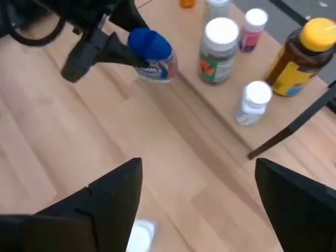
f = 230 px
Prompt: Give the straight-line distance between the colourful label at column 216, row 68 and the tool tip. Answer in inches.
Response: 11.9 inches

